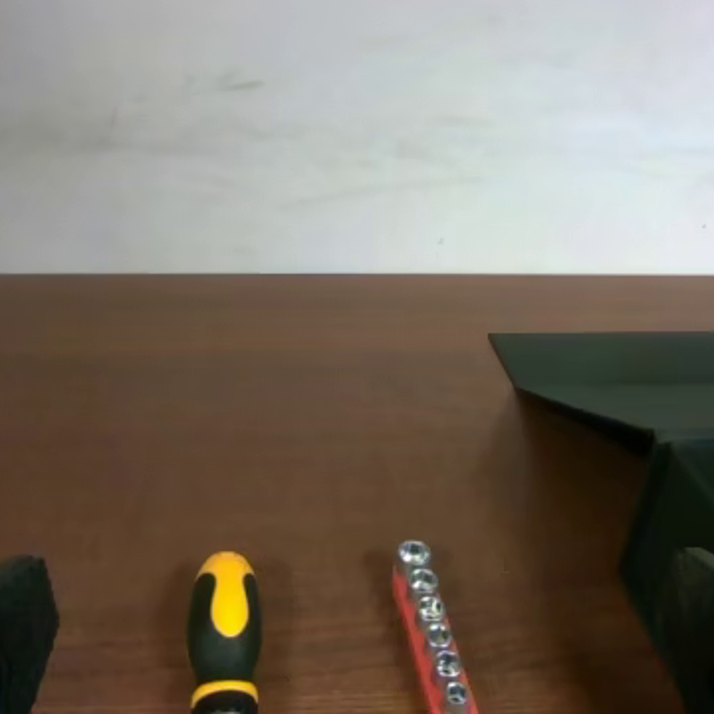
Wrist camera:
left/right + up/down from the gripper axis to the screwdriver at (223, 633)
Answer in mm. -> Go 53 mm left and 130 mm down.
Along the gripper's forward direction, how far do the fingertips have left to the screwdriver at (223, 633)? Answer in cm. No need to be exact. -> Close to 10 cm.
